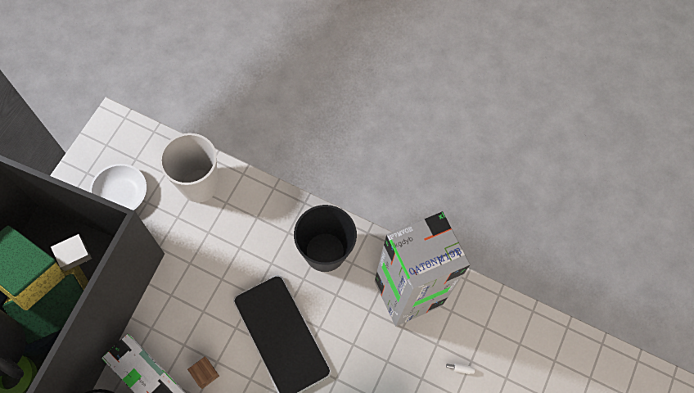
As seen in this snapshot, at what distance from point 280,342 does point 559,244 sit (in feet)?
3.827

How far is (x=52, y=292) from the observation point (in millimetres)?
880

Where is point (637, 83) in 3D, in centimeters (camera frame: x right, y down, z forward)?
(84.1, -32.6, 210.0)

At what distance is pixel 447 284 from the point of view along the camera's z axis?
0.841m

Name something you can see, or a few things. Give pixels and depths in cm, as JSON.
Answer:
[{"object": "block", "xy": [203, 372], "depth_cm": 91.1}, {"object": "box", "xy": [419, 268], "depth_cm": 78.5}, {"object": "cup", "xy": [325, 237], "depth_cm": 100.5}, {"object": "bowl", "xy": [120, 185], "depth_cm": 102.4}]

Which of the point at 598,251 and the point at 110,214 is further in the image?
the point at 598,251

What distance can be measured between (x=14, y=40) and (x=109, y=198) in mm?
1321

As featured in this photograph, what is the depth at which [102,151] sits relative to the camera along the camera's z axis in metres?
1.046

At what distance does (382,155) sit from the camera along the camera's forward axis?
1.992 metres

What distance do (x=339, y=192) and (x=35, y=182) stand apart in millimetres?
1123

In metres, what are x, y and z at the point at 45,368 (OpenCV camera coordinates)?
(-0.320, 0.182, 0.768)

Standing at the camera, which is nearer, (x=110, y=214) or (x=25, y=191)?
(x=110, y=214)

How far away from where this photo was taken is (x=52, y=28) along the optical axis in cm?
210.7

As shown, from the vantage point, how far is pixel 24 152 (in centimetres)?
142.0

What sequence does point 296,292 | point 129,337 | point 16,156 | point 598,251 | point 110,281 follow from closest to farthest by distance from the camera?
point 110,281 < point 129,337 < point 296,292 < point 16,156 < point 598,251

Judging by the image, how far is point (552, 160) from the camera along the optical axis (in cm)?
200.2

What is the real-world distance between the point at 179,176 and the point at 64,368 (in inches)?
12.20

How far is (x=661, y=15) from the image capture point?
2.190 m
